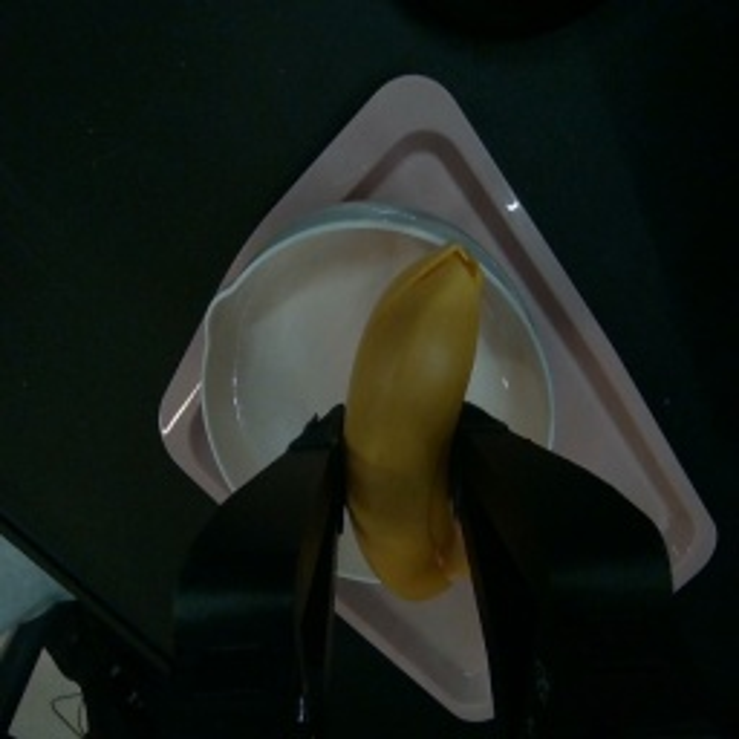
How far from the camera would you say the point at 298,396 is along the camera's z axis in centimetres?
17.7

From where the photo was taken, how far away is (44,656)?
23.2 centimetres

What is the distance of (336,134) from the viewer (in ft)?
0.500

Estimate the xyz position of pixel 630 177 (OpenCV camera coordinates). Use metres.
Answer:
(0.090, -0.049, 0.156)

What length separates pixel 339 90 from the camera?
0.486ft

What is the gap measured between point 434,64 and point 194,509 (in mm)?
168

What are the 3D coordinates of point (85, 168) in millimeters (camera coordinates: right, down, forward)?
(-100, -52, 156)

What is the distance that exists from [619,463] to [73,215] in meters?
0.228

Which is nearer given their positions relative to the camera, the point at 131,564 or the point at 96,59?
the point at 96,59

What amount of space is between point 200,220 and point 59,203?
51 millimetres

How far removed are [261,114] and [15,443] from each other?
0.151 meters

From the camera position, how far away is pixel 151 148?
15.4 centimetres

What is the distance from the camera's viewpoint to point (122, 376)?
0.182 metres

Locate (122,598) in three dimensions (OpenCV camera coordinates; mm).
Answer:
(-123, 86, 222)

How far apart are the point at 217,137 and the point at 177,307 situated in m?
0.051

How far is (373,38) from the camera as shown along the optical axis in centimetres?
14.3

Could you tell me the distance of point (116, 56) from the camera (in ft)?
0.476

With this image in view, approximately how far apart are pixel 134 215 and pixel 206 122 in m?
0.038

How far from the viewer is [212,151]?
6.08 inches

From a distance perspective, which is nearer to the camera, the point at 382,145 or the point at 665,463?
the point at 382,145

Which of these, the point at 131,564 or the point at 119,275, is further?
the point at 131,564
